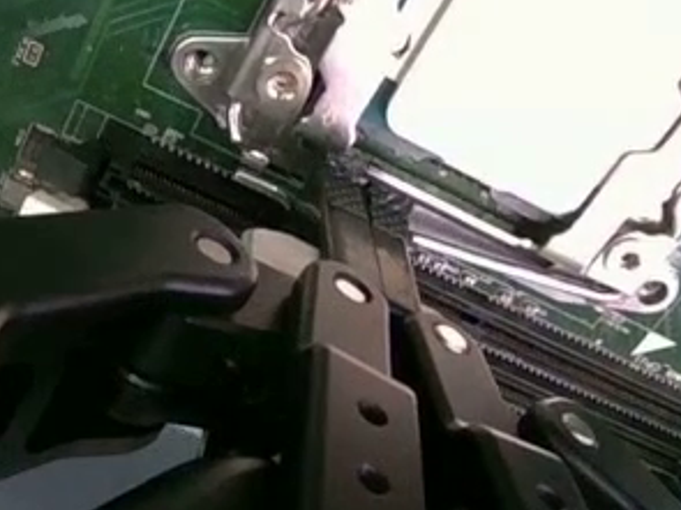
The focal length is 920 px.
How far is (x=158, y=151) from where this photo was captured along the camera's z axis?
15.5 cm

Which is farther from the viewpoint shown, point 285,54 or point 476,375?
point 285,54

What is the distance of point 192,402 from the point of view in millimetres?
108

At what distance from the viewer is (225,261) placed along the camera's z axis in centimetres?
11.0

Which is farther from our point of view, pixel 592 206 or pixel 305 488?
pixel 592 206

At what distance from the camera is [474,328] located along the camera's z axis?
175 mm

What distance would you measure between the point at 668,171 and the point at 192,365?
0.305ft

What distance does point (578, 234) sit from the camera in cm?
16.2

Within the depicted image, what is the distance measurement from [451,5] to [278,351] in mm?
62

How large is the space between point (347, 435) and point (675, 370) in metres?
0.121

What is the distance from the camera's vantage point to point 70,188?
0.138 metres

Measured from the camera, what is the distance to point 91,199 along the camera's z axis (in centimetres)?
14.3

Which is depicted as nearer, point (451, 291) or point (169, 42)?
point (169, 42)

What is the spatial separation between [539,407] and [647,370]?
0.077 m

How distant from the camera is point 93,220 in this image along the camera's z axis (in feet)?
0.338

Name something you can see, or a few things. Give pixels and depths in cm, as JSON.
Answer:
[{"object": "chip", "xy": [562, 28], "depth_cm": 14.2}]

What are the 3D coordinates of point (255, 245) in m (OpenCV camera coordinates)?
(-0.012, -0.001, 0.125)

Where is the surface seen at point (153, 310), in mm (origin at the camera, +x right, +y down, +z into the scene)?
(-21, 6, 101)
